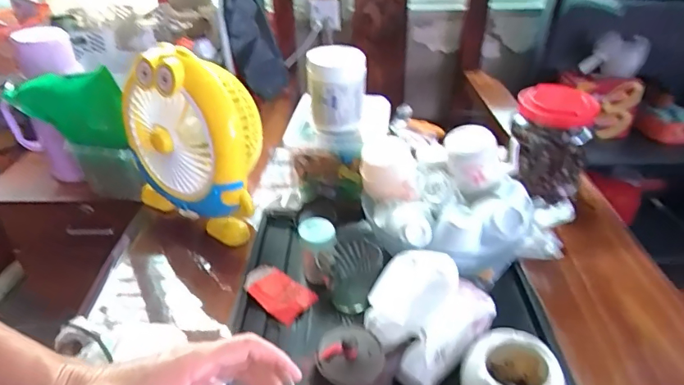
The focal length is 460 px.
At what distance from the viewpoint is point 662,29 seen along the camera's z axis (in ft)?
3.52

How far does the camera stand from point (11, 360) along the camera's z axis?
29.6 cm

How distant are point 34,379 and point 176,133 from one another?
414 millimetres

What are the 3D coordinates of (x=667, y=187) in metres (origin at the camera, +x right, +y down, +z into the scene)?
(1.019, -0.014, 1.440)

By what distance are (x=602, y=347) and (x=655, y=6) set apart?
2.854ft

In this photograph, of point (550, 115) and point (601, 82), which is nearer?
point (550, 115)

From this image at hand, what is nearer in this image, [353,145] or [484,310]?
[484,310]

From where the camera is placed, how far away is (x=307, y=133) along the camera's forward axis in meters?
0.75

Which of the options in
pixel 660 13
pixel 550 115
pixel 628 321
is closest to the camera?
pixel 628 321

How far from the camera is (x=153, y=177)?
0.72 metres

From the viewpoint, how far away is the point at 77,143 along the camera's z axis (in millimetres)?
797

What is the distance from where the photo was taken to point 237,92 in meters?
0.64

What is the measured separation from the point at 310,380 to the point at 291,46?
114.5cm

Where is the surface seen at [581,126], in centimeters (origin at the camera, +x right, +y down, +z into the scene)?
(34.2, -9.4, 65.4)

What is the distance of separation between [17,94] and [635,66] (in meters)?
1.37

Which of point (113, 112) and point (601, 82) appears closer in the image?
point (113, 112)

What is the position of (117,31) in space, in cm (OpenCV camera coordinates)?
(-57.7, -41.5, 118.3)

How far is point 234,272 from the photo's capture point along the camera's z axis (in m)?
0.68

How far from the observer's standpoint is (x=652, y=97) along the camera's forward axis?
47.42 inches

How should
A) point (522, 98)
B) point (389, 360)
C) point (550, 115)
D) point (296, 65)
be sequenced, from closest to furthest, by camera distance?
point (389, 360)
point (550, 115)
point (522, 98)
point (296, 65)

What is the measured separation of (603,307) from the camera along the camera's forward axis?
0.56m

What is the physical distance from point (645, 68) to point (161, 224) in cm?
125.5

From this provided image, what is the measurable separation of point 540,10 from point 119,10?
1.17 metres
